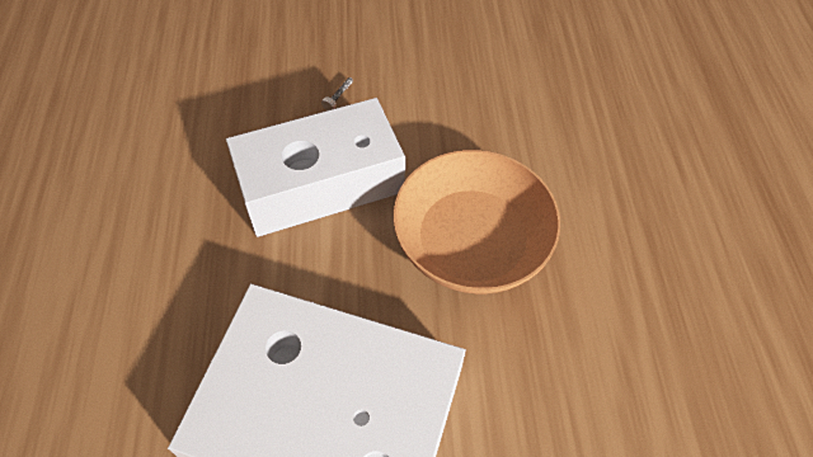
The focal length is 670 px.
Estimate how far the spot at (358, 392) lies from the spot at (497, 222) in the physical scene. 13.2 centimeters
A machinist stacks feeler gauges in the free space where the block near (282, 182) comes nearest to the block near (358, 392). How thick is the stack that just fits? 4.4 centimeters
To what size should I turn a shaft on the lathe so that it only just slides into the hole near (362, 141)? 0.9 centimeters
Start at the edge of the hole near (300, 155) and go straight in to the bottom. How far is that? 1.8 centimeters
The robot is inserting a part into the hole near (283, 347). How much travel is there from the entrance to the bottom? 1.9 centimeters
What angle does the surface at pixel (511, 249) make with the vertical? 90 degrees
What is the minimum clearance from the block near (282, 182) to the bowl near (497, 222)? 0.6 centimeters
